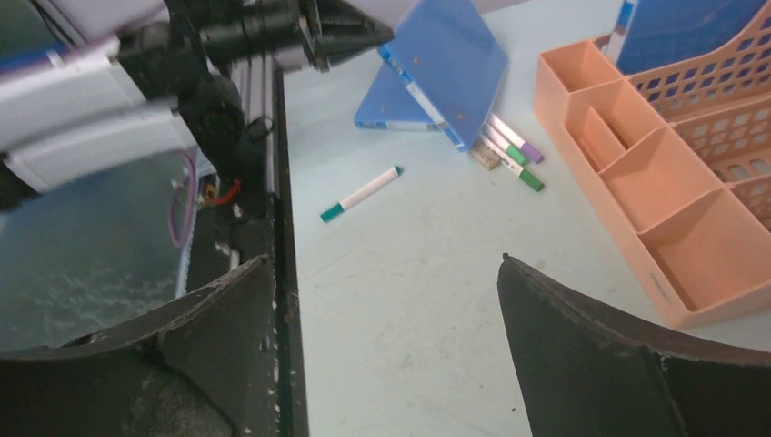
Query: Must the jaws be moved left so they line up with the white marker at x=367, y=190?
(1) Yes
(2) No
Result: (1) Yes
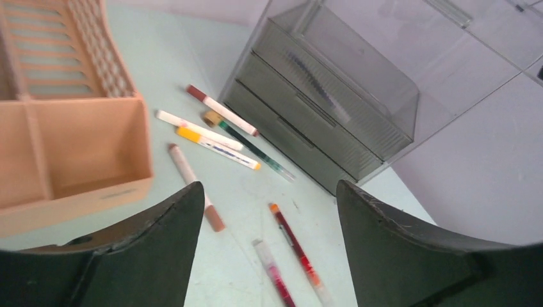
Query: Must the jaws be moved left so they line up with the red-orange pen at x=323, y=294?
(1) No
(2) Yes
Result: (1) No
